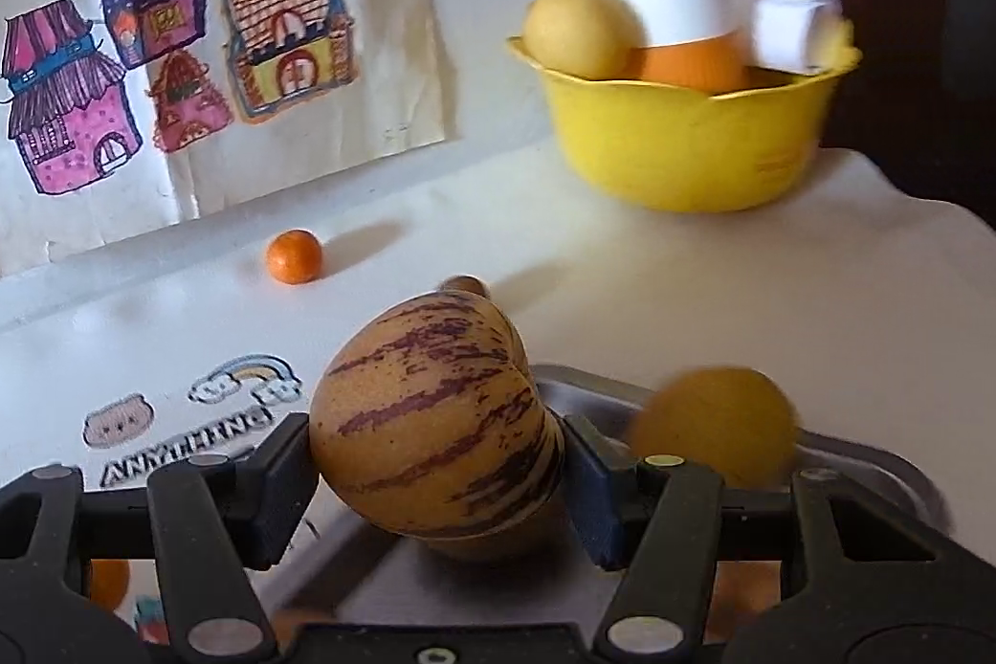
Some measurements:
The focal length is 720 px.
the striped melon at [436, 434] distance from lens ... 11.8 cm
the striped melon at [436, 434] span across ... 4.2 cm
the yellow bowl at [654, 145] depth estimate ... 36.6 cm
